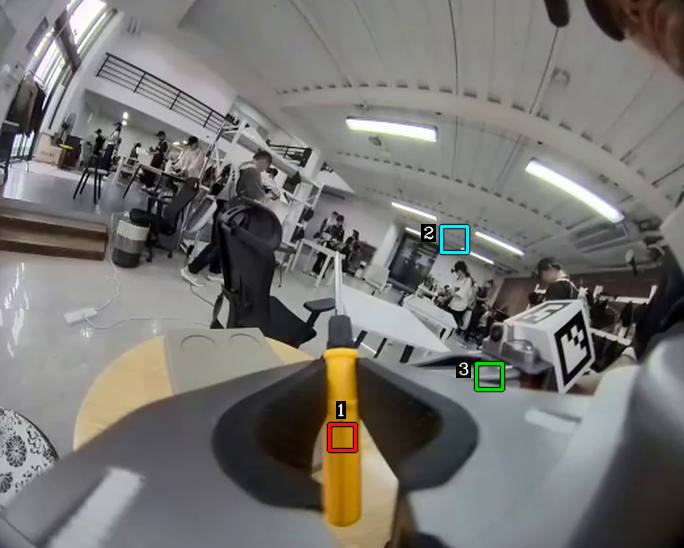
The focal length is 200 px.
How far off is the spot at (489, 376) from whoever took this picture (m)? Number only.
0.13
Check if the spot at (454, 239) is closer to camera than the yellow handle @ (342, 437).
no
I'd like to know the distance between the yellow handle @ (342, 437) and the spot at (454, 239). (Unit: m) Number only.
5.72
